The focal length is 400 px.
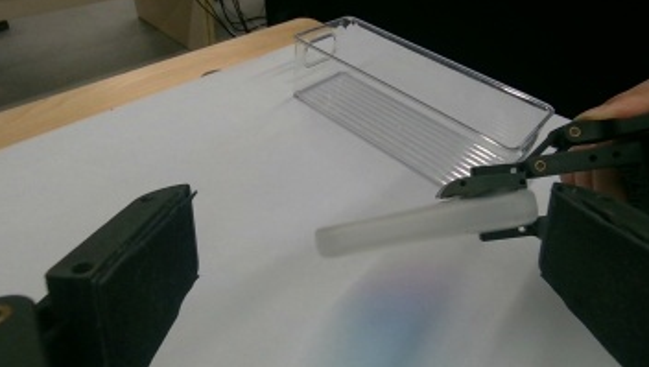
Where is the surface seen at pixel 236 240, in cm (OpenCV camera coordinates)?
(-6.8, 4.5, 31.2)

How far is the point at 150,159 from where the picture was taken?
0.369m

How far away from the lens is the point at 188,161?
1.219 ft

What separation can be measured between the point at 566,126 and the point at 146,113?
382 millimetres

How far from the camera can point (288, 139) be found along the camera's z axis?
1.351 feet

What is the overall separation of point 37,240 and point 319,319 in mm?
217

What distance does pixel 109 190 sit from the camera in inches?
13.20

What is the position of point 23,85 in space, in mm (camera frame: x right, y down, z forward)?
(-1139, -370, 1486)

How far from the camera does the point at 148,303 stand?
0.248 feet

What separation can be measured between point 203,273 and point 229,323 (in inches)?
1.73

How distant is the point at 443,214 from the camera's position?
126 millimetres

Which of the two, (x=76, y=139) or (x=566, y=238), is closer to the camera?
(x=566, y=238)

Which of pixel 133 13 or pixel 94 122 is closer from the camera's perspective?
pixel 94 122

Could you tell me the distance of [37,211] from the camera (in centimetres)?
31.3

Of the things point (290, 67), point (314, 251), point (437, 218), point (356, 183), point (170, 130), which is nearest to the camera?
point (437, 218)

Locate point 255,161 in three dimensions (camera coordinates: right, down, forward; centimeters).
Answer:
(-6.6, -2.1, 38.1)

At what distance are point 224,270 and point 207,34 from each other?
1610 mm

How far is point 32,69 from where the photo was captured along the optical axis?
1.567 meters

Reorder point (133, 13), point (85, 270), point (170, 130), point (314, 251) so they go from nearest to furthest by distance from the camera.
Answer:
point (85, 270) < point (314, 251) < point (170, 130) < point (133, 13)

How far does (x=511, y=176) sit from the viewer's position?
0.604 ft

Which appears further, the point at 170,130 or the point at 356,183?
the point at 170,130

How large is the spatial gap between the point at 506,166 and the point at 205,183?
25.1cm

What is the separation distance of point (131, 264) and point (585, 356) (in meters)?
0.311
